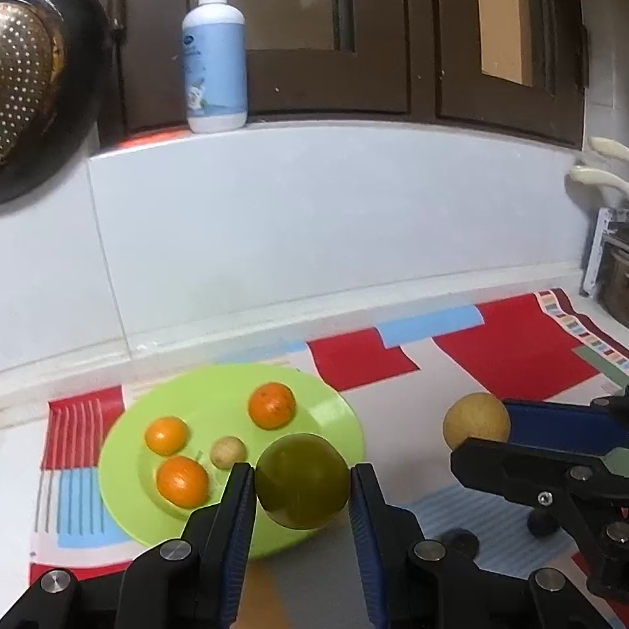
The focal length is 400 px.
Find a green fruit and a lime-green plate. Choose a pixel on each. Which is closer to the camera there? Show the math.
Green fruit: at (300, 476), depth ≈ 11.1 cm
Lime-green plate: at (209, 398), depth ≈ 37.5 cm
Depths: 11.1 < 37.5
Closer to the camera: green fruit
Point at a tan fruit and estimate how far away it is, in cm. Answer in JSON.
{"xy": [479, 417], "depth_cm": 13.4}
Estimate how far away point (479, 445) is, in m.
0.123
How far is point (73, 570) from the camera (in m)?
0.228
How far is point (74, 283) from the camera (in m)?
0.335
